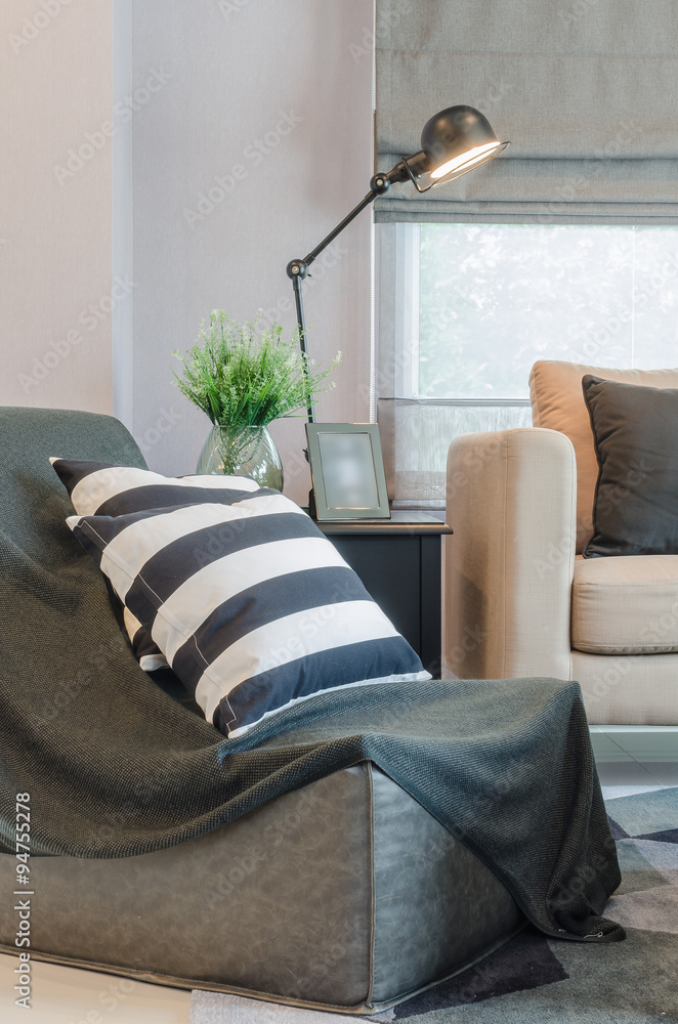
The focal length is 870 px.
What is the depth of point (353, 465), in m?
1.994
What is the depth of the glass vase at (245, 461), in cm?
195.0
